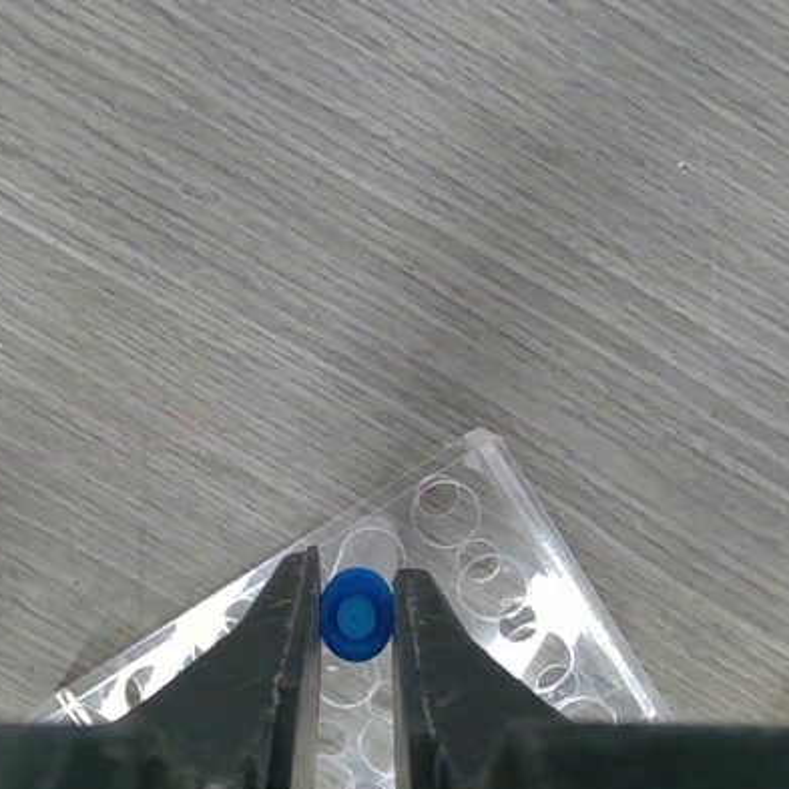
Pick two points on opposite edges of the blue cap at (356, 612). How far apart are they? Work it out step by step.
True span ≈ 1.4 cm
Endpoints: (356, 569), (356, 661)
Span in pixels = 661 - 569 = 92 px
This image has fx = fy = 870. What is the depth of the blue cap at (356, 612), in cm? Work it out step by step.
Depth = focal length · true span / span in pixels = 870 · 1.4 / 92 = 13.2 cm
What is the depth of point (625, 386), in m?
0.214
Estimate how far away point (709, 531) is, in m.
0.219
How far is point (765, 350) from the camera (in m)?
0.212
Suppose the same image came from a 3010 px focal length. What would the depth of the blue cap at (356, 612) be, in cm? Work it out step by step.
Depth = focal length · true span / span in pixels = 3010 · 1.4 / 92 = 45.8 cm
